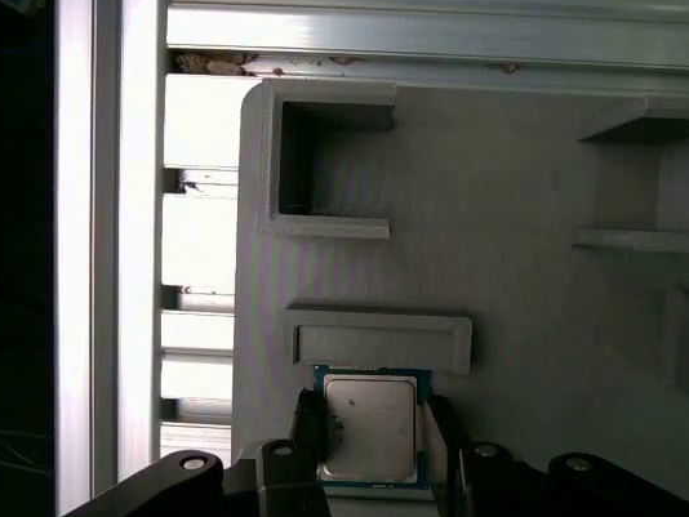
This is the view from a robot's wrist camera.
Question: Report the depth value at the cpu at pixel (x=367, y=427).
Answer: Approximately 161 mm

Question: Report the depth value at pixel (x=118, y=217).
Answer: Approximately 176 mm

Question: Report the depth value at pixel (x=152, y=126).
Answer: Approximately 171 mm

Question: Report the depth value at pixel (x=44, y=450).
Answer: Approximately 1074 mm

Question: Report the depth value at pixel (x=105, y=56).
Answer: Approximately 170 mm

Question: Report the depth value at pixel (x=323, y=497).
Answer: Approximately 94 mm

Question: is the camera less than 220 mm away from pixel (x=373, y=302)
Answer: Yes

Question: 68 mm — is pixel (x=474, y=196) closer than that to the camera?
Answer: No

